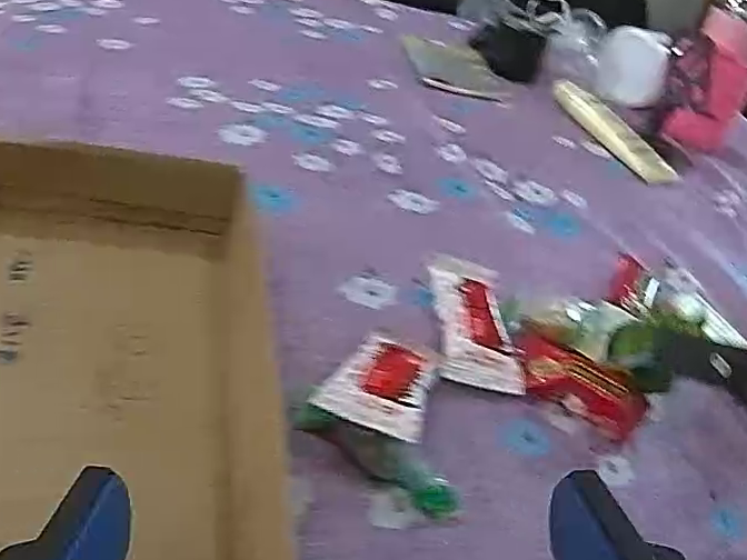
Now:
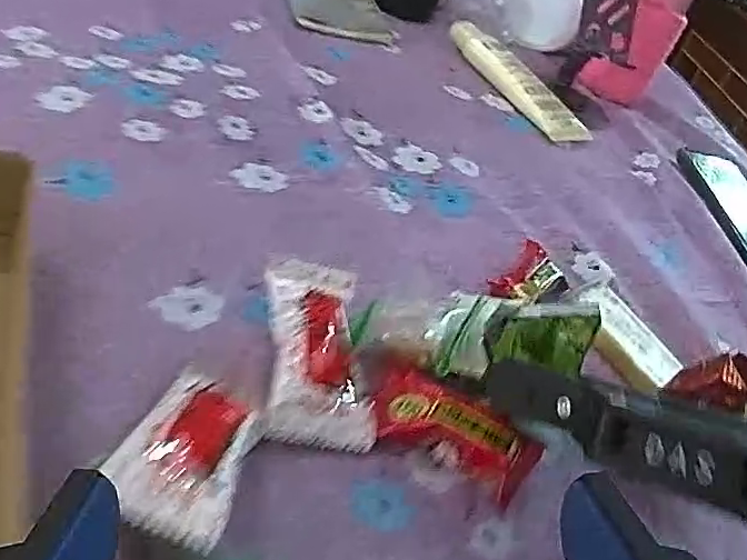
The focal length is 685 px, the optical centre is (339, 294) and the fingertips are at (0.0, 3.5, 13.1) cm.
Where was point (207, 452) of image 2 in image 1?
[398, 387]
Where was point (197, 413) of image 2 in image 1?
[388, 360]
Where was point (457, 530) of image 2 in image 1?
[586, 460]
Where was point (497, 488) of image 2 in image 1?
[613, 434]
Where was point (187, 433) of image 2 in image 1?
[382, 373]
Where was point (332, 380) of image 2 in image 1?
[490, 343]
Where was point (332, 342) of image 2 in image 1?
[487, 316]
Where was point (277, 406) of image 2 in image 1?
[452, 356]
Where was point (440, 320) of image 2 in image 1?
[567, 309]
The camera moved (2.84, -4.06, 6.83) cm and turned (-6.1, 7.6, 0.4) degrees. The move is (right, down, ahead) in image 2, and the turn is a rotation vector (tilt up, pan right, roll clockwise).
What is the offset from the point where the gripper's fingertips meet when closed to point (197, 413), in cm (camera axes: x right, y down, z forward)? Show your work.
Match in image 1: (388, 360)
Lens distortion: small
With the camera's turn undone = (388, 360) rotated by (6.1, -7.6, -0.4) degrees = (297, 287)
Disparity in y = 287 - 413 = -126 px
Pixels from centre = 287 - 294 = -7 px
Depth = (focal length · move down - pixels from centre · move ahead) / disparity = (685 · (-4.06) - (-7) · 6.83) / (-126) = (-2781.1 - (-47.81)) / (-126) = -2733.29 / (-126) = 21.7 cm
Right of the camera ≈ -4.6 cm
Down from the camera ≈ 3.9 cm
Offset = (right, down, depth) - fingertips = (-4.6, 3.9, 21.7) - (0.0, 3.5, 13.1) = (-4.6, 0.4, 8.6) cm
Is that point where the fingertips would close? no
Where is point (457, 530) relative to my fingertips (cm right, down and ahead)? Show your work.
Match in image 1: (586, 460)
Lens distortion: noticeable, but triangulation still works here
With the camera's turn undone = (586, 460) rotated by (6.1, -7.6, -0.4) degrees = (485, 378)
Disparity in y = 378 - 530 = -152 px
Pixels from centre = 378 - 294 = 84 px
Depth = (focal length · move down - pixels from centre · move ahead) / disparity = (685 · (-4.06) - 84 · 6.83) / (-152) = (-2781.1 - 573.72) / (-152) = -3354.82 / (-152) = 22.1 cm
Right of the camera ≈ 4.0 cm
Down from the camera ≈ 8.0 cm
Offset = (right, down, depth) - fingertips = (4.0, 8.0, 22.1) - (0.0, 3.5, 13.1) = (4.0, 4.5, 9.0) cm
Is that point where the fingertips would close? no
